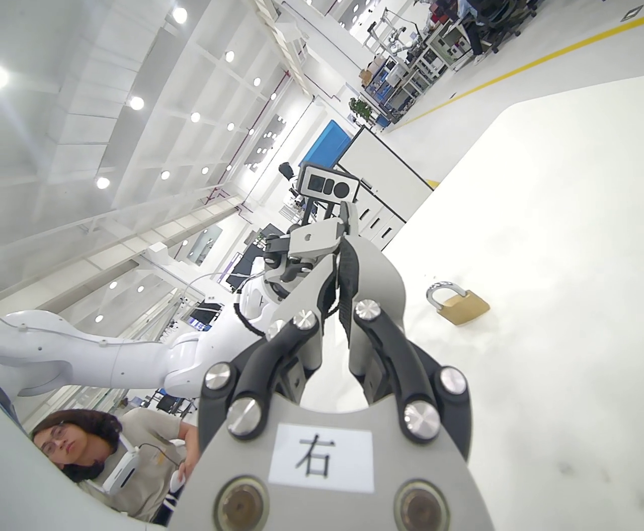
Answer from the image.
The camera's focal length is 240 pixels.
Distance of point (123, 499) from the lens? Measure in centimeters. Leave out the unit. 84.5
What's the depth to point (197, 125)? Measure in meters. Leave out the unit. 3.996
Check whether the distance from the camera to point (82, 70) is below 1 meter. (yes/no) No.
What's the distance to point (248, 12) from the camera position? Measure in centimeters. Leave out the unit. 328.7
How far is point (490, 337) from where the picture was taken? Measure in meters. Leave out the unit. 0.227
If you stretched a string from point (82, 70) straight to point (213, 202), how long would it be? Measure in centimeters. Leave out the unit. 365.4
